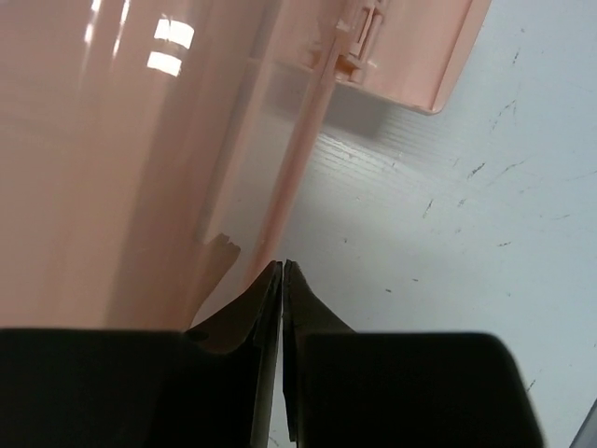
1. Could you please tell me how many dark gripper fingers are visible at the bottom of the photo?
Two gripper fingers
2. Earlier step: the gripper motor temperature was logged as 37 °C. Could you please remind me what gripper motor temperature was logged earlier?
37 °C
3. What is the depth value of the spot @ x=140, y=140? Roughly is fine. Say it as you would aloud.
Ten inches.
4. Straight-line distance, the surface at x=420, y=186 to the spot @ x=140, y=140? Roughly is fine. Say it as you would aloud.
Eight inches.
5. Say the depth of the surface at x=140, y=17. Roughly is fine. Say it as you would aloud.
Ten inches.
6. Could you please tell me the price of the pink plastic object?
I can't tell its price from the photo.
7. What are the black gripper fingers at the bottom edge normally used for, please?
Grasping and holding objects
